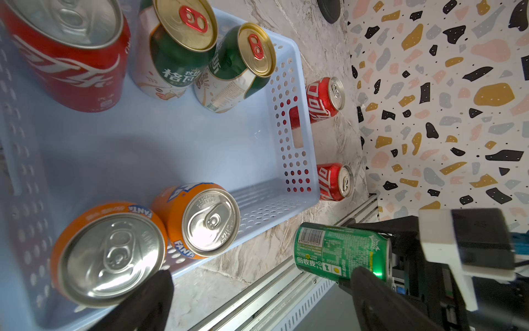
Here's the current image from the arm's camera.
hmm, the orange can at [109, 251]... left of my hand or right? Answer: left
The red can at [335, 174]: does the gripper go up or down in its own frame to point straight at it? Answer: down
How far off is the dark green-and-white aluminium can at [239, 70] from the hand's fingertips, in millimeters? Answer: 180
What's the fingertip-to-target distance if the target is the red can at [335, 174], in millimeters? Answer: 253
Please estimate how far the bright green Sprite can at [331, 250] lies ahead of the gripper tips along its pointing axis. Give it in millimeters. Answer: 95
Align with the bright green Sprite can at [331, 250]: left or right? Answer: right
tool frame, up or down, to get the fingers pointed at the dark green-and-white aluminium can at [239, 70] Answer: up
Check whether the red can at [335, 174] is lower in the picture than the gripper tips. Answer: no
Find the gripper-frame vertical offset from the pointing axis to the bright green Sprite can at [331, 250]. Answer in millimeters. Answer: 88 down
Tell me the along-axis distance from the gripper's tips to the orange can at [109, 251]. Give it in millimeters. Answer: 20
